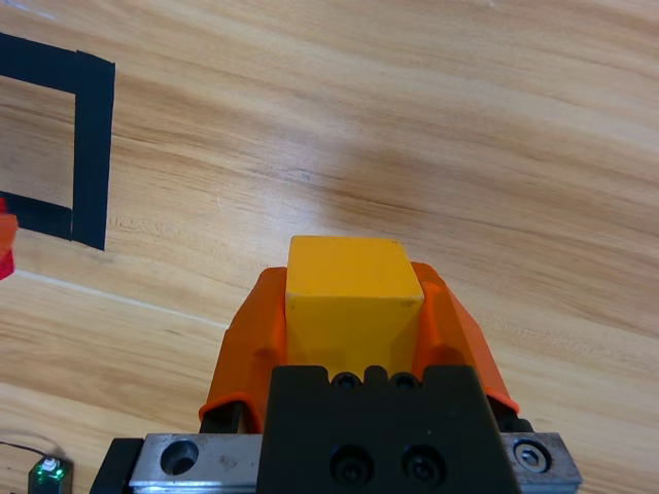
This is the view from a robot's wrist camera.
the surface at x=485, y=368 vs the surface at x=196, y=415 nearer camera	The surface at x=485, y=368
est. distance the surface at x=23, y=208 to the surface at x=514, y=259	27.7 centimeters
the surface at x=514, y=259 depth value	21.6 centimeters
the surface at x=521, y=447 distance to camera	7.9 centimeters
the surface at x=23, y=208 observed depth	22.9 centimeters
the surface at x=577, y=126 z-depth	19.0 centimeters
